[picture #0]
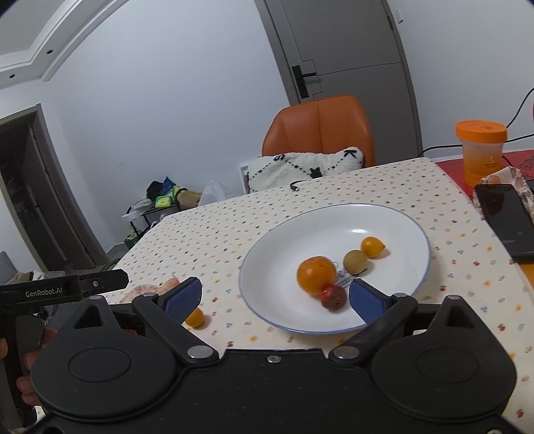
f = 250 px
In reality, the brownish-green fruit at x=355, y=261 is 2.7 cm wide.
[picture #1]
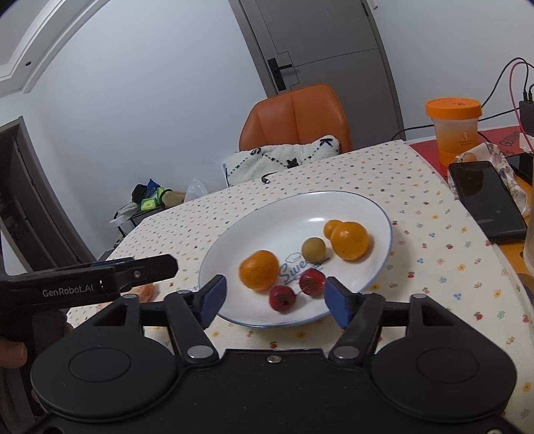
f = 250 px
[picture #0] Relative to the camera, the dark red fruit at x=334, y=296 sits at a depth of 21.6 cm.
